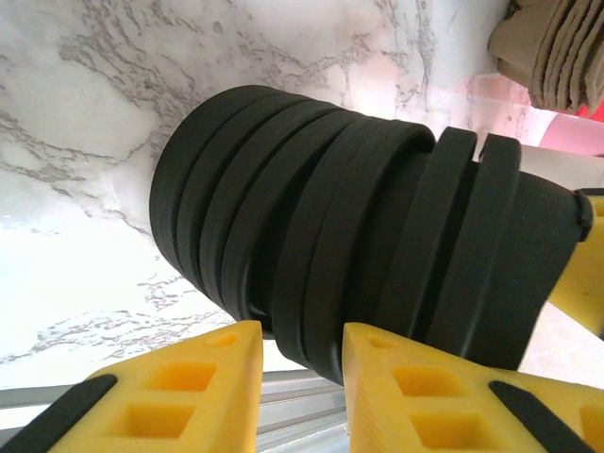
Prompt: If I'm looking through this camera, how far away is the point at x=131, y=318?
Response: 5.8 inches.

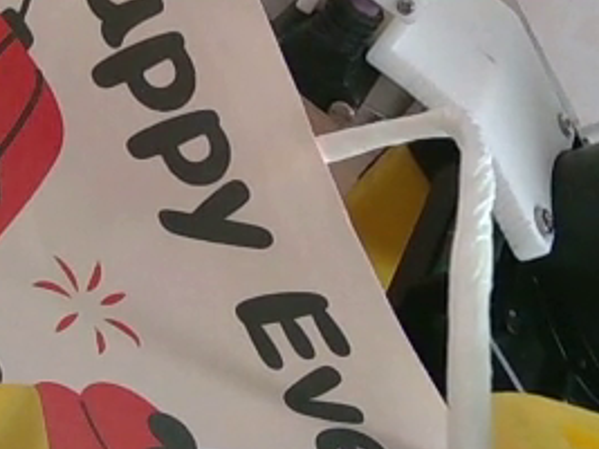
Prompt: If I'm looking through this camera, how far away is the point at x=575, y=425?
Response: 3.3 inches.

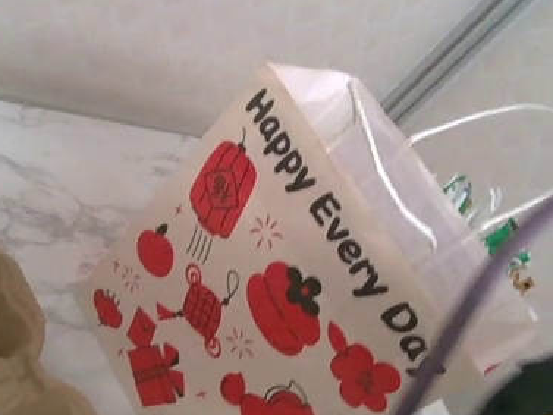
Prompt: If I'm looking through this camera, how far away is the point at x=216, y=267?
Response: 14.7 inches.

